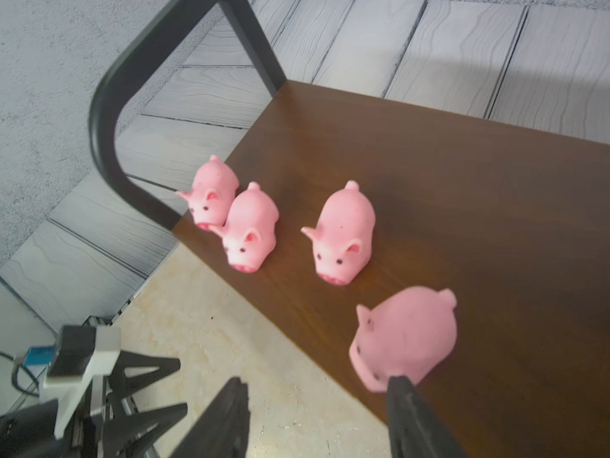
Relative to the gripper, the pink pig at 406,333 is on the right.
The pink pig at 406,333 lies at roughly 11.8 cm from the camera.
